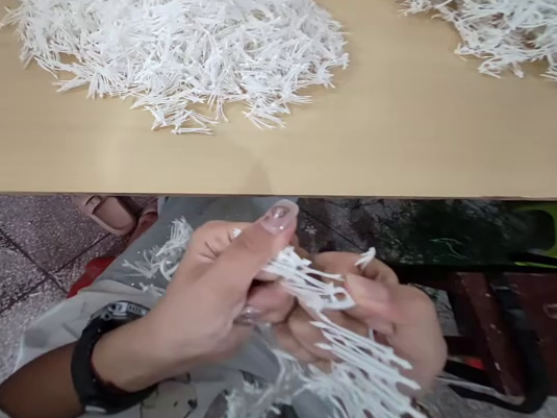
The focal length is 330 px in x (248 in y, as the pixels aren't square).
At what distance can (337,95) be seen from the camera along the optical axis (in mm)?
315

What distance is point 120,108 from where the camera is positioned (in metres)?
0.232

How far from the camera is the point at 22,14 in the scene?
0.201m

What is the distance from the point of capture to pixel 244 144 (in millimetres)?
269

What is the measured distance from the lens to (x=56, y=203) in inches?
34.66

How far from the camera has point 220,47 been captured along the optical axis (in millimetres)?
225

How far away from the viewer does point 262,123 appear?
0.278 meters

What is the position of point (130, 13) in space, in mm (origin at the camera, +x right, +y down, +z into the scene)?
(-111, -201, 202)

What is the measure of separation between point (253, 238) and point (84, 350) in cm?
15.4

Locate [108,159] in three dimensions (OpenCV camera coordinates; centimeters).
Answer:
(-12.7, -4.6, 22.5)

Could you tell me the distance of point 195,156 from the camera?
251mm

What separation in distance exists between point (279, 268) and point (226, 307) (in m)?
0.031

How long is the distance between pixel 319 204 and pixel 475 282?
0.596 meters

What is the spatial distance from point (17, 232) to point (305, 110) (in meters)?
0.968

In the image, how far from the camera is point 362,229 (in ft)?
4.033

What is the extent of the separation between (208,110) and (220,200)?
0.164 meters

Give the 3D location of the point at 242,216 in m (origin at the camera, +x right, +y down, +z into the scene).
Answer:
(-0.042, 0.012, 0.399)

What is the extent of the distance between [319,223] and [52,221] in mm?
828
